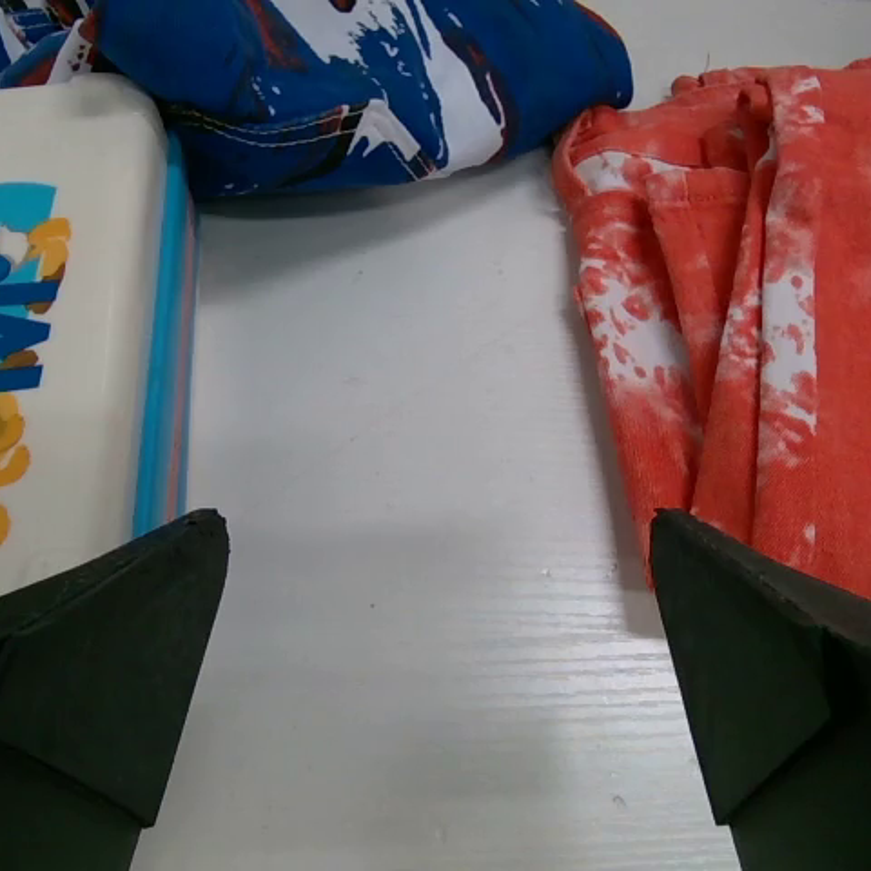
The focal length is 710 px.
1. As the image shows it, is the box at (2,327) left or right of the shirt at (857,309)?
left
2. Is 14 cm of forward travel too little to carry the fingertips to the point where they line up with the shirt at (857,309)? Yes or no?
No
3. Does a 3 cm forward stroke of the gripper carry the fingertips past the box at (2,327)? Yes or no?
No
